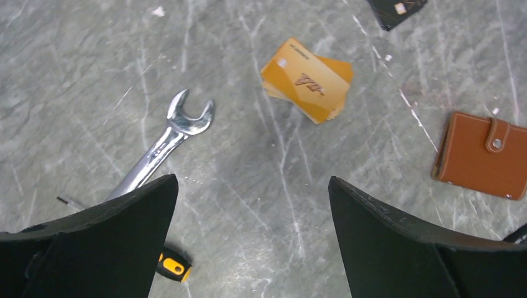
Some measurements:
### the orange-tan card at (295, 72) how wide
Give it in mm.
roughly 54 mm

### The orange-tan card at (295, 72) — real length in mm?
roughly 90 mm

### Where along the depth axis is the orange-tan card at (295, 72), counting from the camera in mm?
roughly 292 mm

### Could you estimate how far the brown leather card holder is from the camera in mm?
roughly 296 mm

